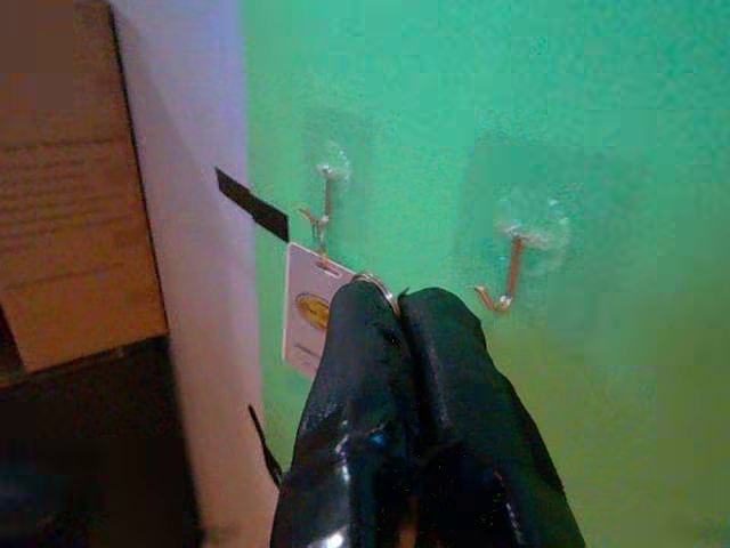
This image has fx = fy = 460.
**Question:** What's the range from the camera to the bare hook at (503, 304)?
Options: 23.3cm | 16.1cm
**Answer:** 16.1cm

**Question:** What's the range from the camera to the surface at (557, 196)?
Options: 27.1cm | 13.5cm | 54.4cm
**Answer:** 13.5cm

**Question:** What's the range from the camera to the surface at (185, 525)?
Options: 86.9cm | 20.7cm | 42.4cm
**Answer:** 86.9cm

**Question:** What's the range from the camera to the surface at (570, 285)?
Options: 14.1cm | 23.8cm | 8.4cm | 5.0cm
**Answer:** 14.1cm

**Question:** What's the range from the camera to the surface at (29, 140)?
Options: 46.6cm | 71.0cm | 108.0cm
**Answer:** 46.6cm

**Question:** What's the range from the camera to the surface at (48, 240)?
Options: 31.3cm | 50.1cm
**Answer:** 50.1cm

